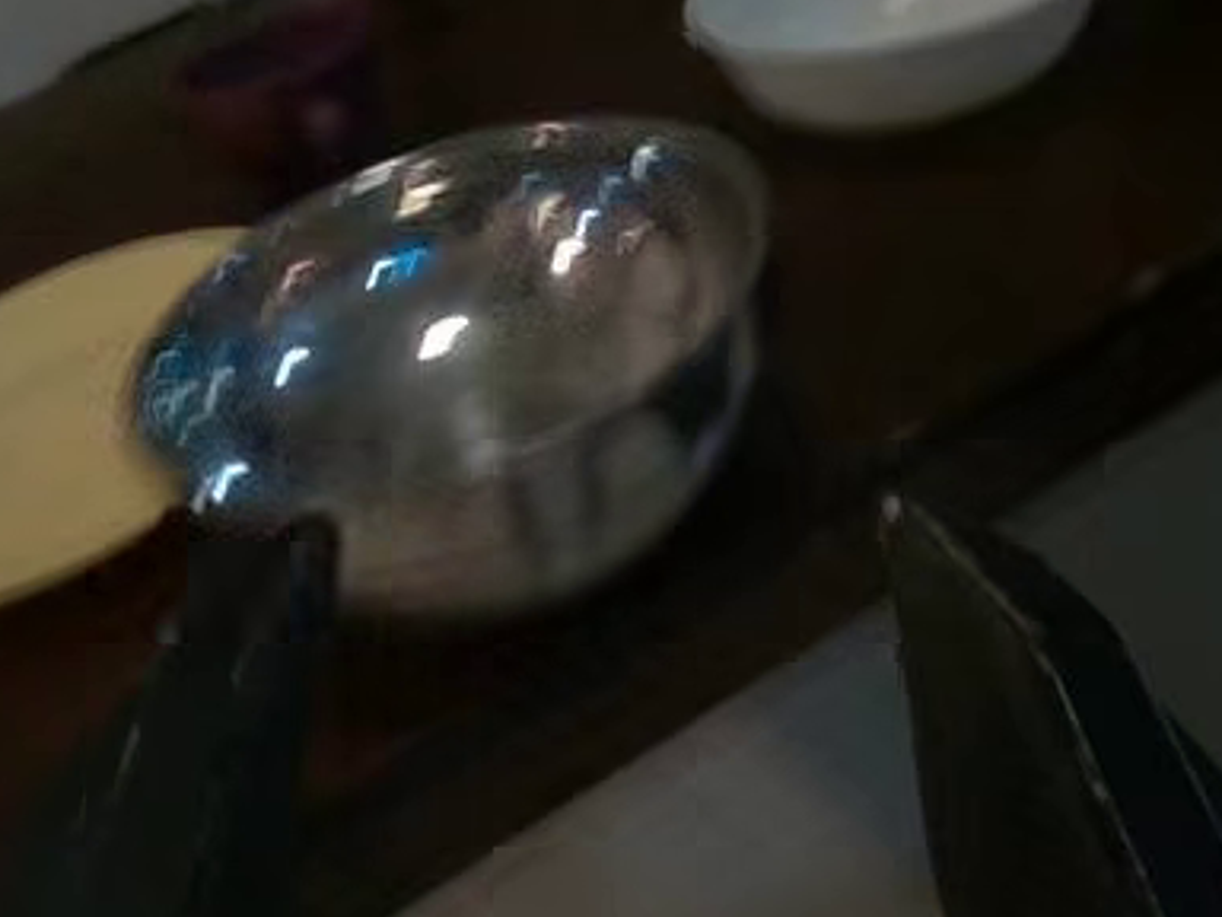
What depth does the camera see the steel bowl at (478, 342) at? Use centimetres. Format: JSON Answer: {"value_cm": 39.1}
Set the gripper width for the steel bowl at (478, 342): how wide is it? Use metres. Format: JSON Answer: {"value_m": 0.186}
